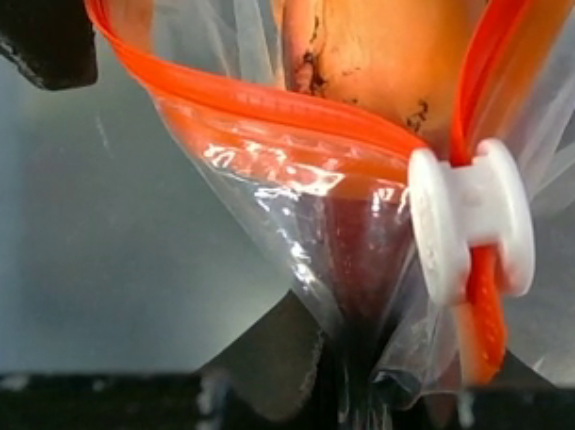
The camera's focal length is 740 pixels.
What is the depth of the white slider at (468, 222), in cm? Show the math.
Actual size ≈ 1.3 cm
Edges: (415, 231), (530, 212)
Size in pixels = √((530 - 415)² + (231 - 212)²) = 117 px
Distance from the camera = focal length · actual size / size in pixels = 740 · 1.3 / 117 = 8.2 cm
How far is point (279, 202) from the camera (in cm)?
10.0
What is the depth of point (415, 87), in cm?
10.0
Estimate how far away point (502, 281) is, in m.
0.08
